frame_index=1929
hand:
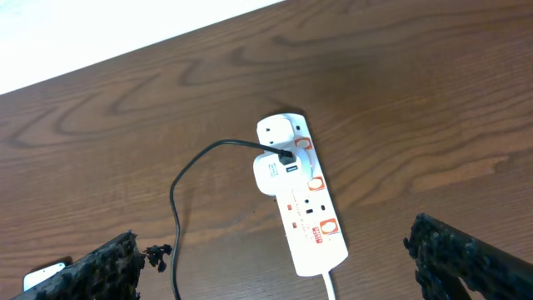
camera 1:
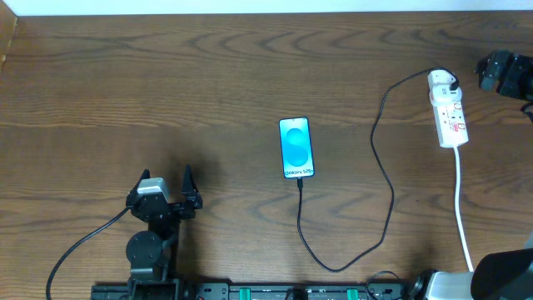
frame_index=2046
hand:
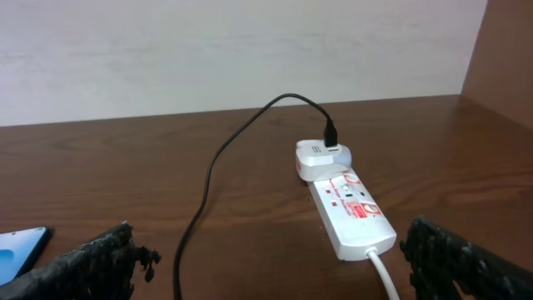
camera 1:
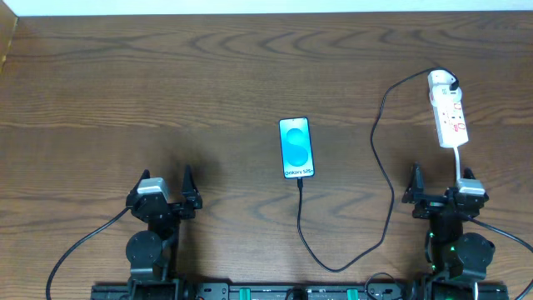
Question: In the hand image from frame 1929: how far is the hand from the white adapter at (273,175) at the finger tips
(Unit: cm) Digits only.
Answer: 22.7

